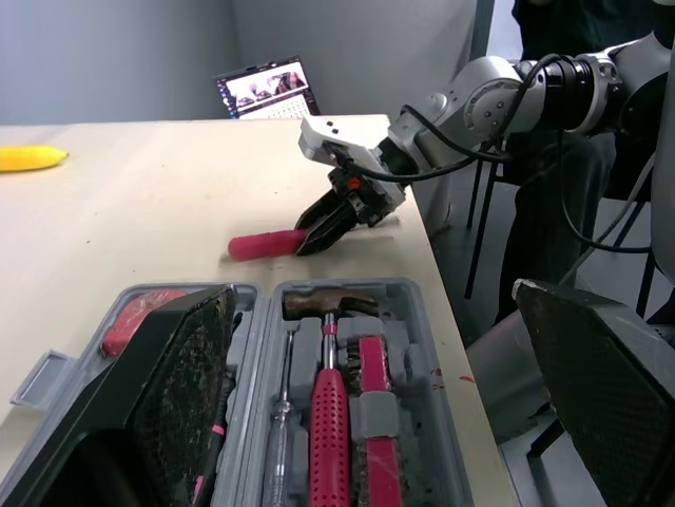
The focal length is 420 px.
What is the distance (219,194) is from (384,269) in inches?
9.92

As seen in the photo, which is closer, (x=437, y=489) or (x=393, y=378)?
(x=437, y=489)

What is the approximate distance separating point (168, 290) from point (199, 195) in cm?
21.3

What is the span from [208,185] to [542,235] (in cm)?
68.0

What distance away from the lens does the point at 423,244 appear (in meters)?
0.403

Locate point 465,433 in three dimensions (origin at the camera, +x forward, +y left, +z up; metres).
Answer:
(0.245, -0.074, -0.105)

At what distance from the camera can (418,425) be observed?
0.800 ft

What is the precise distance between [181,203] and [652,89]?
47.0cm

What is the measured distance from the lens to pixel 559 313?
85 mm

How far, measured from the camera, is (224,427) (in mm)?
245

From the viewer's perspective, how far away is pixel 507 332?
0.430m

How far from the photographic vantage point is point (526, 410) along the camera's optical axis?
0.427 m

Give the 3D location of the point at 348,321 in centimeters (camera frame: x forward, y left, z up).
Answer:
(30.1, -0.6, -4.8)

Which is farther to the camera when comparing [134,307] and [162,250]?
[162,250]

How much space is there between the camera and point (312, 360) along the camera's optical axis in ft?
0.903

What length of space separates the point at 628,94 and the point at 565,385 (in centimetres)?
33.1

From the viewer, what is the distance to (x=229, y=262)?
15.83 inches

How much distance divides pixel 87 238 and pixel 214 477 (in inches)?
13.56

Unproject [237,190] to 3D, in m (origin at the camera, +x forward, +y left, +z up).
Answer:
(0.522, 0.128, 0.080)

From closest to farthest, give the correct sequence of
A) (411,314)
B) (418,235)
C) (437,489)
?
(437,489), (411,314), (418,235)

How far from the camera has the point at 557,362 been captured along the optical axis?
85mm

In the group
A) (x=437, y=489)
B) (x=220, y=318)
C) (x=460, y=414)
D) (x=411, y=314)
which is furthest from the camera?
(x=411, y=314)

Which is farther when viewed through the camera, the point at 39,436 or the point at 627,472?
the point at 39,436
